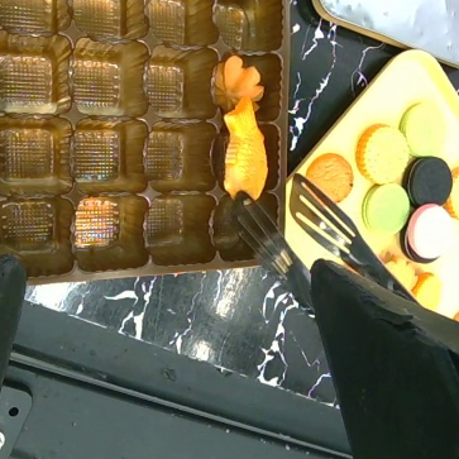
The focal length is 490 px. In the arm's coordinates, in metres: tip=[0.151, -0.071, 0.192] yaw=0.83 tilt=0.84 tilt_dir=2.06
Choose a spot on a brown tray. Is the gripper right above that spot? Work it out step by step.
Brown tray: pixel (43, 84)
Going straight down, the gripper lands at: (74, 212)
Gap right in the picture ≈ -0.020 m
Gap up in the picture ≈ 0.079 m
Picture right, in the arm's axes = (cos(yaw), sin(yaw)) = (cos(0.83), sin(0.83)) = (0.675, 0.738)
Picture up, in the arm's axes = (-sin(yaw), cos(yaw)) = (-0.738, 0.675)
Move = gap right * picture right + gap up * picture up = -0.020 * (0.675, 0.738) + 0.079 * (-0.738, 0.675) = (-0.072, 0.039) m
Goal = tip + move = (0.151, -0.071) + (-0.072, 0.039) = (0.079, -0.032) m
Length of the move = sqrt((-0.072)^2 + 0.039^2) = 0.082 m
Lined up (within 0.02 m)? 0.082 >= 0.02, so no
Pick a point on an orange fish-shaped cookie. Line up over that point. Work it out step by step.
Orange fish-shaped cookie: pixel (245, 146)
Going straight down, the gripper lands at: (74, 212)
Gap right in the picture ≈ 0.093 m
Gap up in the picture ≈ 0.043 m
Picture right, in the arm's axes = (cos(yaw), sin(yaw)) = (cos(0.83), sin(0.83)) = (0.675, 0.738)
Picture up, in the arm's axes = (-sin(yaw), cos(yaw)) = (-0.738, 0.675)
Move = gap right * picture right + gap up * picture up = 0.093 * (0.675, 0.738) + 0.043 * (-0.738, 0.675) = (0.031, 0.098) m
Goal = tip + move = (0.151, -0.071) + (0.031, 0.098) = (0.182, 0.027) m
Length of the move = sqrt(0.031^2 + 0.098^2) = 0.103 m
Lined up already (within 0.02 m)? 0.103 >= 0.02, so no
